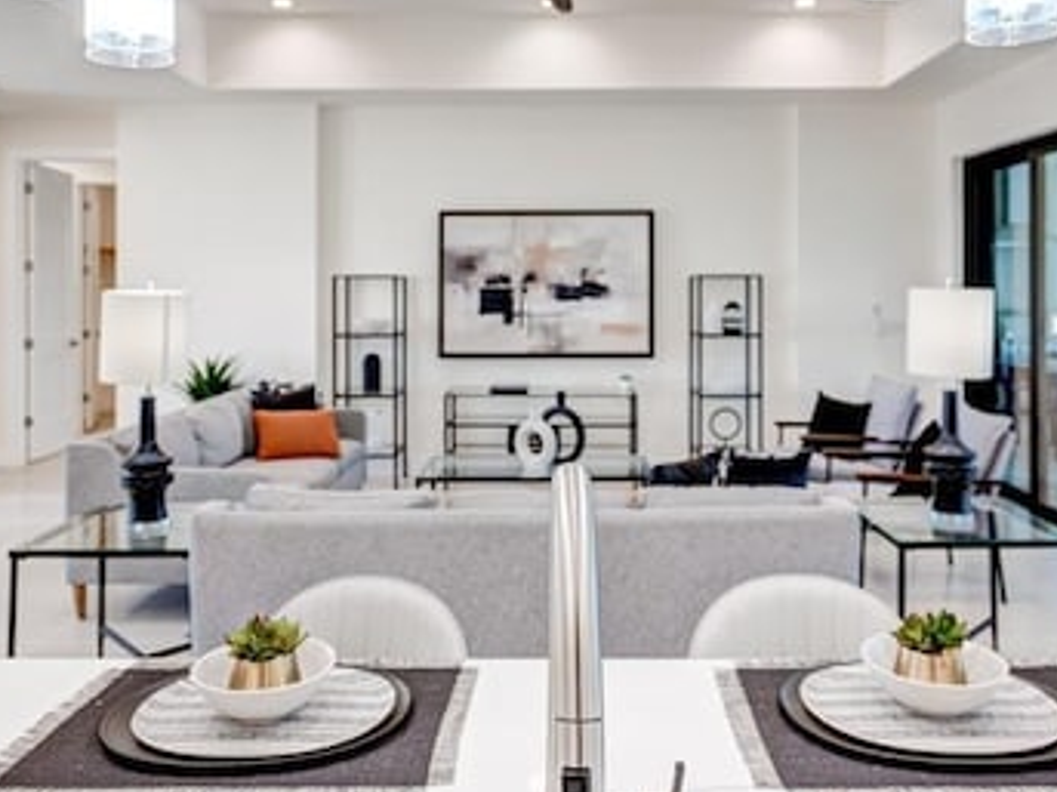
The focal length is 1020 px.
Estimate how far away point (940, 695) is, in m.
1.386
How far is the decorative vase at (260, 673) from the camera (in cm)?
138.8
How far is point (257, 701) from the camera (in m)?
1.365
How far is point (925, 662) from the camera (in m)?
1.404
